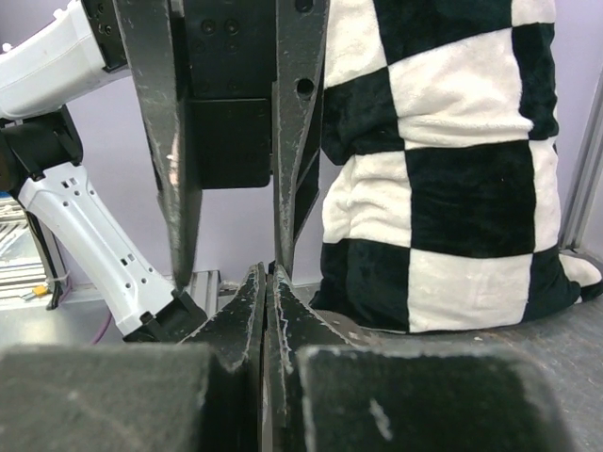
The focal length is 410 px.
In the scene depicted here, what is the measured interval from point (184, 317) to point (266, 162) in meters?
0.301

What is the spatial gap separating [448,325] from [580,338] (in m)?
0.184

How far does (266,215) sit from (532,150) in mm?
435

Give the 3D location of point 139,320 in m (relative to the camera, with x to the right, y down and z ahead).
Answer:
(-0.172, 0.100, 0.419)

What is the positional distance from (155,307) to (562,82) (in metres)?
0.769

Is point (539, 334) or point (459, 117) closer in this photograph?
point (459, 117)

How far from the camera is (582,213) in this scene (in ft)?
2.750

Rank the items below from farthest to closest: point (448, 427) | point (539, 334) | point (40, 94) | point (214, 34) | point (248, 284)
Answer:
point (539, 334) → point (40, 94) → point (214, 34) → point (248, 284) → point (448, 427)

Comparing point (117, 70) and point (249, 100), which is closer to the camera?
point (249, 100)

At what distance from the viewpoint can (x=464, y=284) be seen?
1.860ft

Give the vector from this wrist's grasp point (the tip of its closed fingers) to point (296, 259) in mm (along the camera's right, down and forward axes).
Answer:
(1, 50, 668)

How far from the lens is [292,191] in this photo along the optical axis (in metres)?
0.161

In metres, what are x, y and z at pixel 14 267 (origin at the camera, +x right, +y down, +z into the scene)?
(-0.617, 0.090, 0.826)

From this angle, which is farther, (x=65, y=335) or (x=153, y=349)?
(x=65, y=335)

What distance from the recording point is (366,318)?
0.621 meters

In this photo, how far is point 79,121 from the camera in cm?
65.1

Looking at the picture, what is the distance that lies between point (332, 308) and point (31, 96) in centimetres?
47.6

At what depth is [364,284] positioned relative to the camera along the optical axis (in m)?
0.615

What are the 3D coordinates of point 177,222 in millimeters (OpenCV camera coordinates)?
(-48, -1, 154)

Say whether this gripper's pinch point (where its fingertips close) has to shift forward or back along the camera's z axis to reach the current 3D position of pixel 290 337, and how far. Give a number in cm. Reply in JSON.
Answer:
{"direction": "back", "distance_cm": 6.7}

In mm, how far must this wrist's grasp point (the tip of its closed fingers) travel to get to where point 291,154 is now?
49

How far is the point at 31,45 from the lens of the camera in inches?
12.65

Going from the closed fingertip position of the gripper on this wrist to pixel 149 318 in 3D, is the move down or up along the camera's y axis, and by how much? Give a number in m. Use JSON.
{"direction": "down", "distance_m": 0.082}

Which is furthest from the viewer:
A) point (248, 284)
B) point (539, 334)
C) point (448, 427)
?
point (539, 334)

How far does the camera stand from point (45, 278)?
2.580 feet

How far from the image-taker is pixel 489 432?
31mm

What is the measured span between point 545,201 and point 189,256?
1.766 ft
